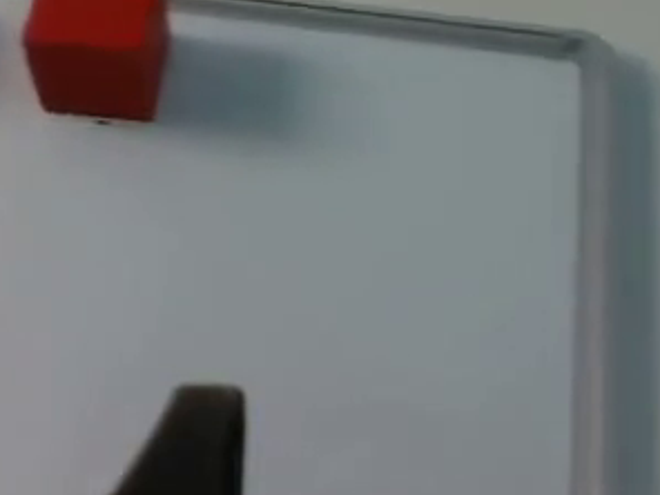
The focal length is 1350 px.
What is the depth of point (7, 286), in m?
0.530
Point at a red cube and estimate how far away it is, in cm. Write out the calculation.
Location: (94, 32)
Endpoints: (26, 28), (168, 42)
Apparent size = √((168 − 26)² + (42 − 28)²) = 143 px
Physical size ≈ 6.1 cm
Distance from the camera = focal length × physical size / apparent size = 1350 × 6.1 / 143 = 57.6 cm
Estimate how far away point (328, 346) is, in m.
0.514
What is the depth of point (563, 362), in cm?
50.9
